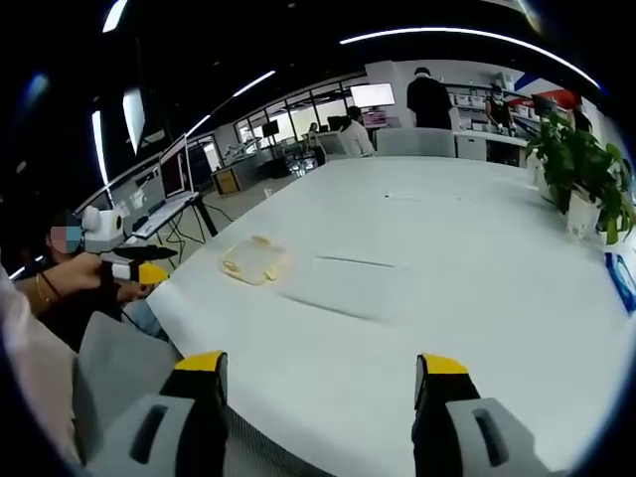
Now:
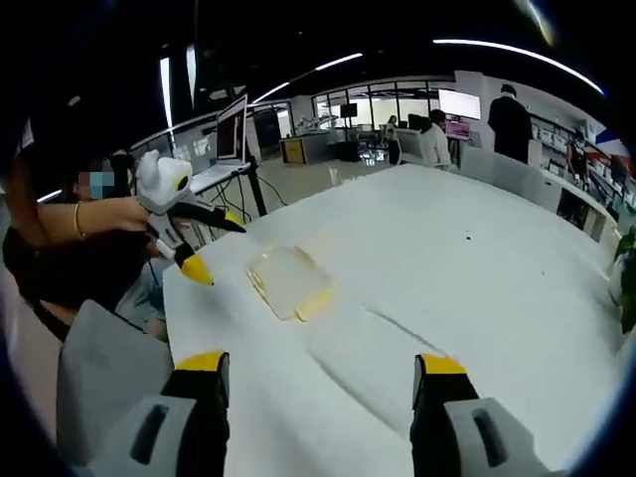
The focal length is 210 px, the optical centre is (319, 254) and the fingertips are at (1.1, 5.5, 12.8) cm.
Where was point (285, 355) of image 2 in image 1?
[266, 304]
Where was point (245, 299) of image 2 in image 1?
[224, 284]
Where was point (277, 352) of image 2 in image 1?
[260, 304]
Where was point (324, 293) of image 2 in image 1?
[283, 259]
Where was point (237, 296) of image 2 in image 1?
[216, 285]
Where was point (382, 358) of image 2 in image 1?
[339, 281]
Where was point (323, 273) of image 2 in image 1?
[279, 247]
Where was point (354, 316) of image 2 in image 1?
[310, 265]
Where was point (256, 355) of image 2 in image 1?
[244, 312]
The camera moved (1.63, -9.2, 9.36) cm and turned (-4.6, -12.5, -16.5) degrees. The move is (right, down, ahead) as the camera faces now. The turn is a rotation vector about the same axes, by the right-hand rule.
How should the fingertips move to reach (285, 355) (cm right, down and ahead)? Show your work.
Same point in image 1: (266, 304)
Lens distortion: too large to triangulate
Depth ≈ 24.4 cm
Right of the camera ≈ -4.3 cm
Down from the camera ≈ 12.8 cm
Offset = (right, down, depth) - fingertips = (-4.3, 12.8, 24.4) - (1.1, 5.5, 12.8) = (-5.4, 7.3, 11.6) cm
Would closing now pinch that exact spot? no
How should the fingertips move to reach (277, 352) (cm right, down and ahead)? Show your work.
Same point in image 1: (260, 304)
Lens distortion: too large to triangulate
Depth ≈ 24.9 cm
Right of the camera ≈ -5.4 cm
Down from the camera ≈ 12.7 cm
Offset = (right, down, depth) - fingertips = (-5.4, 12.7, 24.9) - (1.1, 5.5, 12.8) = (-6.5, 7.2, 12.1) cm
Would closing now pinch that exact spot? no
